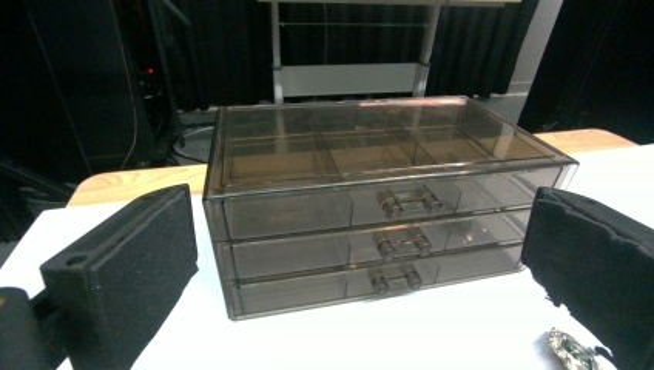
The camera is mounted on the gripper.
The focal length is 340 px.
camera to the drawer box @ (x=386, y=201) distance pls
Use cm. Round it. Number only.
20
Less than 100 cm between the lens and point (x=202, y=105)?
No.
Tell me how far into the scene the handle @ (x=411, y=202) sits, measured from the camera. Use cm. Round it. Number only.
21
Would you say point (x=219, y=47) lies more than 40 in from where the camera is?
Yes.
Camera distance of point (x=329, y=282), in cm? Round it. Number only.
23
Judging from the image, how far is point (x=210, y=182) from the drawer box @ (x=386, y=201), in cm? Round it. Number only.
10
